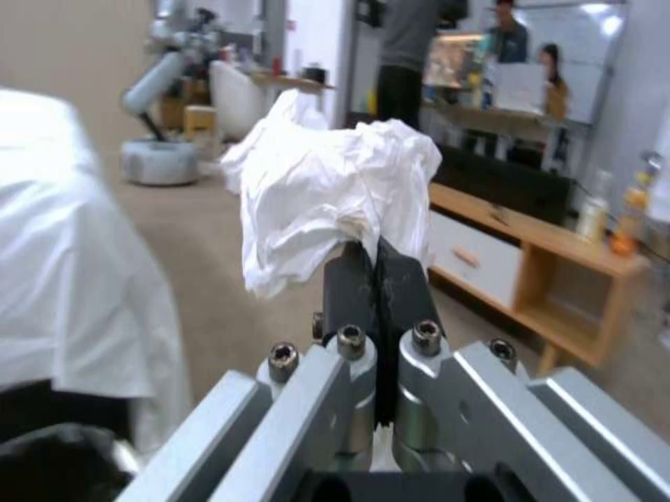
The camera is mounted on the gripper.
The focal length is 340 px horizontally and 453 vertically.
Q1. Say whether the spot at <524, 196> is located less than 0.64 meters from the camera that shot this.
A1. no

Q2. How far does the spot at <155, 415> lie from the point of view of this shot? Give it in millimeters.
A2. Maybe 594 millimeters.

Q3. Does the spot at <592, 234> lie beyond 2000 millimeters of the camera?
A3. no

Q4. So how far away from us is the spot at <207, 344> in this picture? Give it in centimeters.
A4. Approximately 116.5 centimeters.

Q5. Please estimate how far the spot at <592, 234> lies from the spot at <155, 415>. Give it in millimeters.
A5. Around 1428 millimeters.

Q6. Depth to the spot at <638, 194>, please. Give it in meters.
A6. It's 1.140 meters away.

